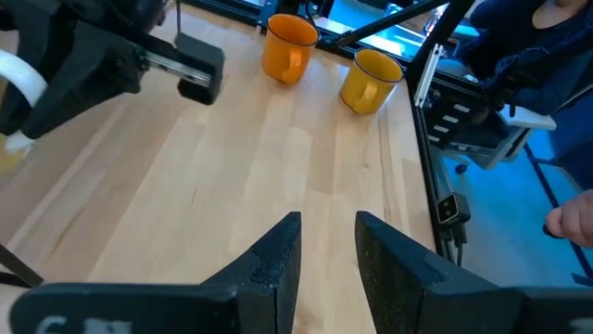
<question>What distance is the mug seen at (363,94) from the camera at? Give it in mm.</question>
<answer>604</answer>
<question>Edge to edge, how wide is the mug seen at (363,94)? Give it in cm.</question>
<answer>9.6</answer>
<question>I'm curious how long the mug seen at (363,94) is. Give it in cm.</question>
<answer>13.8</answer>
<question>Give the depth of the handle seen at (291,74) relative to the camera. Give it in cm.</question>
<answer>61.6</answer>
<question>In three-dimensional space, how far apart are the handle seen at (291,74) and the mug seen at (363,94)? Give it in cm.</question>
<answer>15.3</answer>
